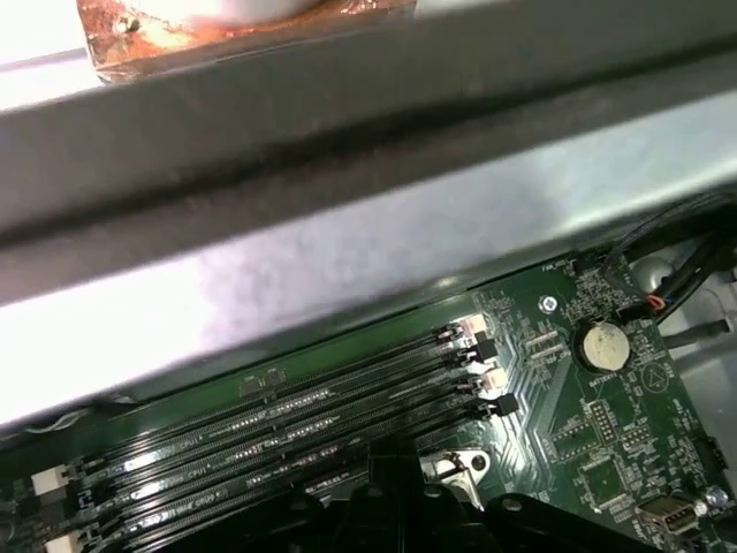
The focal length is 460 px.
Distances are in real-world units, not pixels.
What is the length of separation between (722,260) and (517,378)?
12.4 centimetres

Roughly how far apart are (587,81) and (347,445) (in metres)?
0.155

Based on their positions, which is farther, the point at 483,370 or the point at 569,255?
the point at 569,255

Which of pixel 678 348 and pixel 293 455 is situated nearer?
pixel 293 455

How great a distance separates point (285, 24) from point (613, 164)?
0.224 m

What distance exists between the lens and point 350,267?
3.0 centimetres

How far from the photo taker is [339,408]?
6.68 inches

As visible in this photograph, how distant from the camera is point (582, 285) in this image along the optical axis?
0.194m

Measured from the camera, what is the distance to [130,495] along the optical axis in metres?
0.154

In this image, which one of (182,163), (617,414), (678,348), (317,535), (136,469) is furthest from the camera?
(678,348)

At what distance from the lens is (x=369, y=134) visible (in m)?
0.031

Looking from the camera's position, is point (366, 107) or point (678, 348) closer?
point (366, 107)

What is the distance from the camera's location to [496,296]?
18.8cm

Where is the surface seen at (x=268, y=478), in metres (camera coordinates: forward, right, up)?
(0.162, -0.035, -0.070)

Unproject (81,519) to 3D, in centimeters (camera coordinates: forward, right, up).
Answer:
(14.1, -8.9, -7.4)

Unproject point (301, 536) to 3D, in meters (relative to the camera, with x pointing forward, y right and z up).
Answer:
(0.091, -0.013, -0.051)

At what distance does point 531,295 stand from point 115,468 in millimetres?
169

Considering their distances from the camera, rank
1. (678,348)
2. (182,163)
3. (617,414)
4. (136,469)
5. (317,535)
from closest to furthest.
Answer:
(182,163) < (317,535) < (136,469) < (617,414) < (678,348)

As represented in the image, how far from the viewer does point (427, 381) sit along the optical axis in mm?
175

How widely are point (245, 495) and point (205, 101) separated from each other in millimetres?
161

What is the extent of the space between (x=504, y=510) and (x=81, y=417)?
0.137 m

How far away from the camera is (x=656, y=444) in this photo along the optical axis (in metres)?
0.184

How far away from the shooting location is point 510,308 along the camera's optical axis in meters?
0.188
